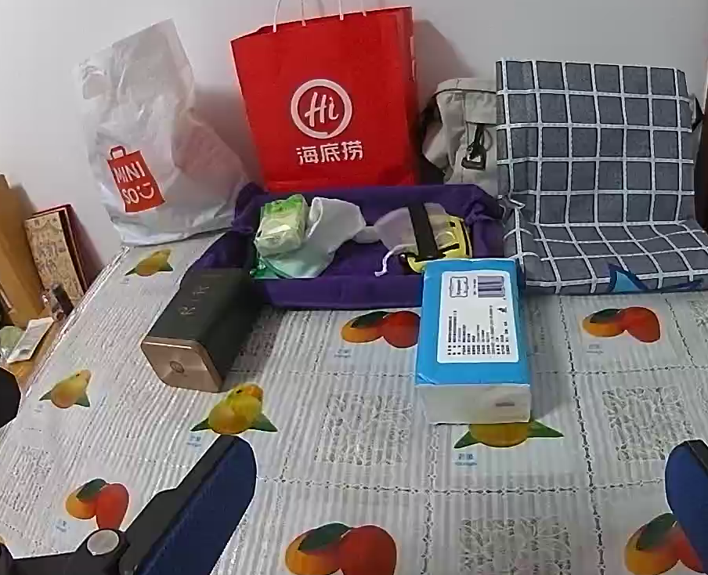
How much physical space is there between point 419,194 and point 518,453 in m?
0.397

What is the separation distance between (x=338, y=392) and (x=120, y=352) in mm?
297

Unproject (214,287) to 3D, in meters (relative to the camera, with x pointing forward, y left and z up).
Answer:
(0.499, 0.149, 0.001)

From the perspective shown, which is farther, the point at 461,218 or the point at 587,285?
the point at 461,218

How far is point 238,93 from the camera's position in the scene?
29.32 inches

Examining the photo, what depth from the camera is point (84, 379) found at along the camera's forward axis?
1.707 feet

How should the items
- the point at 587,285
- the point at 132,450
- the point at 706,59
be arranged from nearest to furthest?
1. the point at 132,450
2. the point at 587,285
3. the point at 706,59

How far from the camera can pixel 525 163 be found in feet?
1.766

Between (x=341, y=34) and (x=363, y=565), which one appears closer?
(x=363, y=565)

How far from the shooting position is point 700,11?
1.662ft

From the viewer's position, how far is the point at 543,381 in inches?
15.74

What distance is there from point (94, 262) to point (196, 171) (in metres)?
0.567

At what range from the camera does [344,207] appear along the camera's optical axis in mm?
585

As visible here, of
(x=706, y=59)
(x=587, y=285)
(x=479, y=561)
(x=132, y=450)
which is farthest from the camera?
(x=706, y=59)

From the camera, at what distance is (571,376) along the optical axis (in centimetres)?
39.8

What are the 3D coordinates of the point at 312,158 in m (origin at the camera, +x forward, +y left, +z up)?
(0.667, 0.064, 0.180)

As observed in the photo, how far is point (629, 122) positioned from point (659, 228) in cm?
14.3

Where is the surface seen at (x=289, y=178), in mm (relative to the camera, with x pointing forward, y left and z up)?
(696, 98, 159)

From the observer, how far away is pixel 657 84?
1.601 feet

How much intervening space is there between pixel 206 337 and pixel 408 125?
1.229 feet

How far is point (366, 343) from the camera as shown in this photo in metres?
0.482

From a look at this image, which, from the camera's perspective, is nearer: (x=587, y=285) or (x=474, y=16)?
(x=587, y=285)

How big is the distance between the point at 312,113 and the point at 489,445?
1.564 ft
